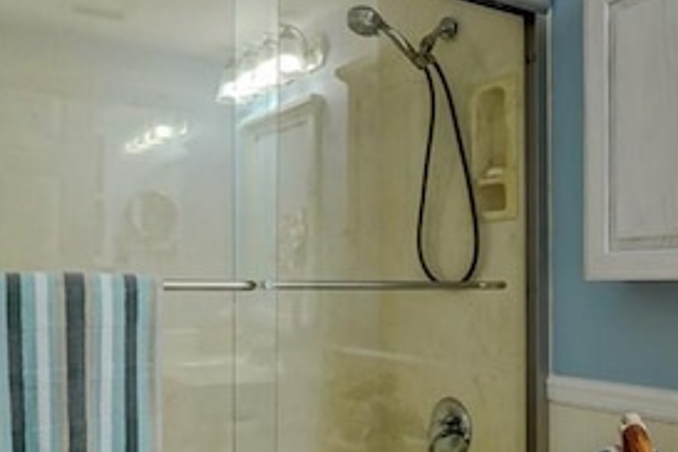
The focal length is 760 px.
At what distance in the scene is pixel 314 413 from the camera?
1.92 metres

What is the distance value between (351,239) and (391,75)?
17.1 inches

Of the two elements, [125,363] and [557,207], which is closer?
[125,363]

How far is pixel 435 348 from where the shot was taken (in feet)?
6.34

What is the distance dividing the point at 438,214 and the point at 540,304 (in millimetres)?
348

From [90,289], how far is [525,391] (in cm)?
105

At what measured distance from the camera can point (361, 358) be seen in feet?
6.46

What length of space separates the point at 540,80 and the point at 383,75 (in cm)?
40

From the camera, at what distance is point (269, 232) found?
177 centimetres

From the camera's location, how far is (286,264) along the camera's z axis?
1.83m

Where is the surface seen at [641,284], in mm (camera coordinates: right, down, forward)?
(659, 126, 1573)

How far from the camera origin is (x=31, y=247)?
5.15 ft

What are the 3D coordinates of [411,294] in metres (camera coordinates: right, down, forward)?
(0.19, 0.18, 1.92)

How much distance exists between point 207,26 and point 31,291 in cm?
74

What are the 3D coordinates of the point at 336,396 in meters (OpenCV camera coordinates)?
(0.00, 0.44, 1.96)

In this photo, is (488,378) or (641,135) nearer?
(641,135)

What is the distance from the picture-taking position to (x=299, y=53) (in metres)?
1.82

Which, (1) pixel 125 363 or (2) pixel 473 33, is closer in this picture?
(1) pixel 125 363

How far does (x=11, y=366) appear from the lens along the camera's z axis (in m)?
1.24

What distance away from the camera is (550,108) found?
187 centimetres

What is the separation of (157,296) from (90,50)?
66 centimetres
